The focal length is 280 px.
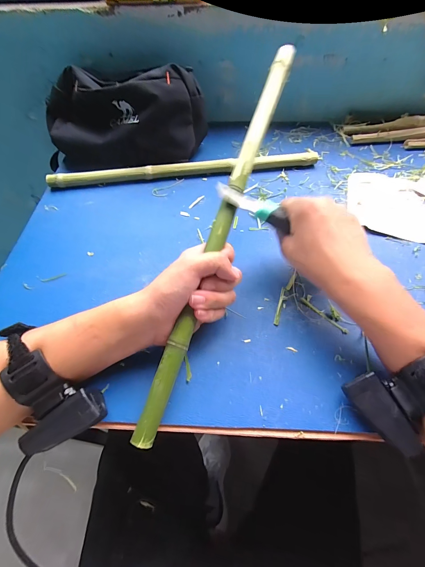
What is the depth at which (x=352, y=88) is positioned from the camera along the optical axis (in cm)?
54.0

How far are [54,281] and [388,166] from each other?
58.2 centimetres

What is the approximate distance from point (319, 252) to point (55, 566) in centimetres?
117.0

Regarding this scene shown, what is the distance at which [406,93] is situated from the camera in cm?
52.7

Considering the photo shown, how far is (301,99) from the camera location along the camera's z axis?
56.0 cm

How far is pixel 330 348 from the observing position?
31.2cm

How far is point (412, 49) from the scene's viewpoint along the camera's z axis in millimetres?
492

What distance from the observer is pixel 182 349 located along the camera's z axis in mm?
275

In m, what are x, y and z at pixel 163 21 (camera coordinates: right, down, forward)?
(-0.084, -0.449, 0.478)

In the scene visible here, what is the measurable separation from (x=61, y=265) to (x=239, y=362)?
10.91 inches

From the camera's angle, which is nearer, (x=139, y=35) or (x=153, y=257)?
(x=153, y=257)

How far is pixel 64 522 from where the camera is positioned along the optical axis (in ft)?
2.867

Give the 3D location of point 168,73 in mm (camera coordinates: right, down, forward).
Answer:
(-70, -333, 441)

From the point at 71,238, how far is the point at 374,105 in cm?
61.5

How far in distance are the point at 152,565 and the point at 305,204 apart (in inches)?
21.74

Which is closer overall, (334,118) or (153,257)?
(153,257)

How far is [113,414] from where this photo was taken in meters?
0.278

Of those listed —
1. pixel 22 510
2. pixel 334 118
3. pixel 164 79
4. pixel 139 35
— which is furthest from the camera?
pixel 22 510

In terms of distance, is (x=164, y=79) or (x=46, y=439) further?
(x=164, y=79)

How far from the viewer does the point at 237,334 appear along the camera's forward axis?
12.78 inches

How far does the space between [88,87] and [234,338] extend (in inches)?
18.41

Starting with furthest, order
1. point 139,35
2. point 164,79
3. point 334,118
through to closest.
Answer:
1. point 334,118
2. point 139,35
3. point 164,79

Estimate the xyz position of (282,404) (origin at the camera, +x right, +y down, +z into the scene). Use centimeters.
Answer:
(7.0, 12.3, 28.0)
